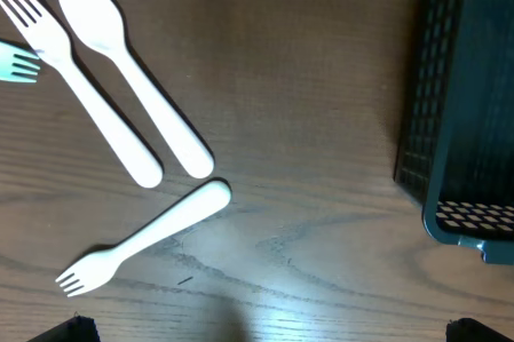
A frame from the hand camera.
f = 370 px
Give the lateral move that would center the gripper on the white fork at (93,270). Measure in centimeters. Digits only. Positive means right.
-13.9
how far ahead along the gripper direction is the white fork at (93,270)
Measure in centimeters. Digits only.
17.2
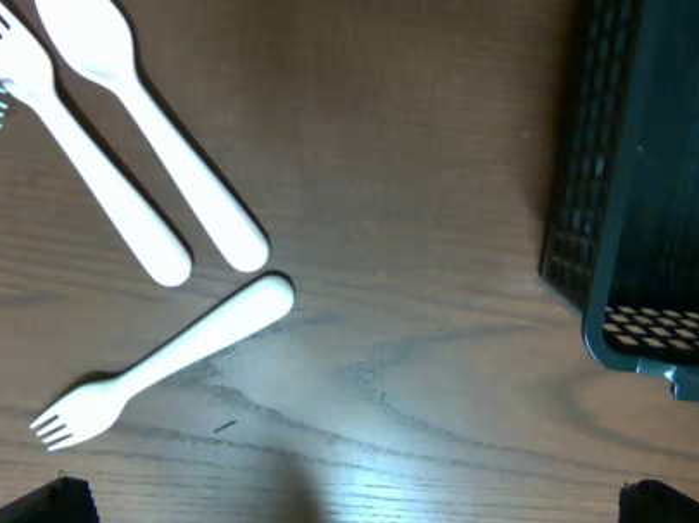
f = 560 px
Give the lateral move that would center the gripper on the white fork at (9,49). Measure in centimeters. Digits only. Positive means right.
-15.7
how far ahead along the gripper direction is the white fork at (9,49)
Measure in centimeters. Digits only.
21.3
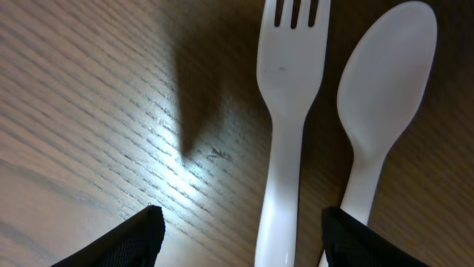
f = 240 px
Give the lateral move that would center the gripper on the white fork at (292,47). Measure in centimeters. Digits only. Use signs: + is right.
+2.2
how far ahead along the gripper direction is the spoon at (386,74)
Measure in centimeters. Digits only.
2.7
